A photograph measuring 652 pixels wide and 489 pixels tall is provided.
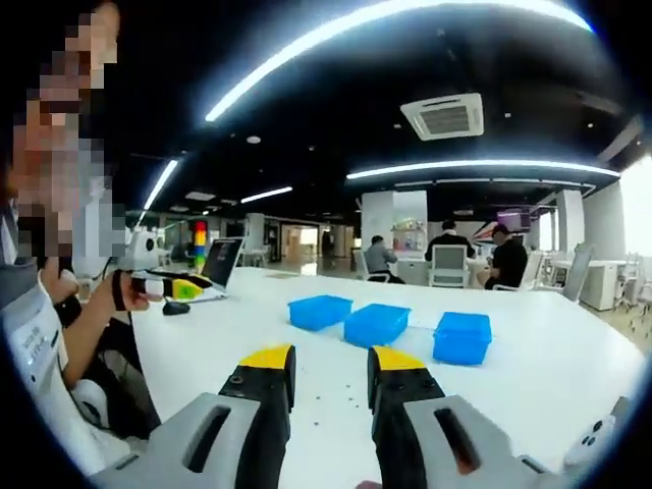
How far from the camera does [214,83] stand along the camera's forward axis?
1.654 m

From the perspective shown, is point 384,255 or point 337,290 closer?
point 337,290

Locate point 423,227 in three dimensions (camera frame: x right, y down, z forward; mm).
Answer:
(1766, -357, 3843)

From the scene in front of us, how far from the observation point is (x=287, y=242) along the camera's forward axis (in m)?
4.763

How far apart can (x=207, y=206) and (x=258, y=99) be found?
377.9 cm

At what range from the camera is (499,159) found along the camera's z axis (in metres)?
2.744

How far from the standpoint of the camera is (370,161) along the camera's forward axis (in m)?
3.769

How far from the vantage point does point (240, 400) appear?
5.1cm

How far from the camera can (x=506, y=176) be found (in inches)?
138.99

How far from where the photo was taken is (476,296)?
0.779 m

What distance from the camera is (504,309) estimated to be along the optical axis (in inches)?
22.20

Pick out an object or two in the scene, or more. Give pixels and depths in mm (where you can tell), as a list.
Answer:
- mouse (175, 308): 527 mm
- laptop (219, 267): 883 mm
- table (529, 377)

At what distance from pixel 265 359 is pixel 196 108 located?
127.58 inches

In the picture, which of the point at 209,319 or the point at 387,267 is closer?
the point at 209,319

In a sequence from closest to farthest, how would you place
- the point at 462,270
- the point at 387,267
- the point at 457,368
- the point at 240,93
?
the point at 457,368 < the point at 240,93 < the point at 462,270 < the point at 387,267

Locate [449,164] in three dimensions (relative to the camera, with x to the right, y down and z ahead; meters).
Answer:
(2.162, -1.489, 3.286)

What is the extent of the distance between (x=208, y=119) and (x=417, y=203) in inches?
153.58

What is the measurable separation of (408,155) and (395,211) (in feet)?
4.046
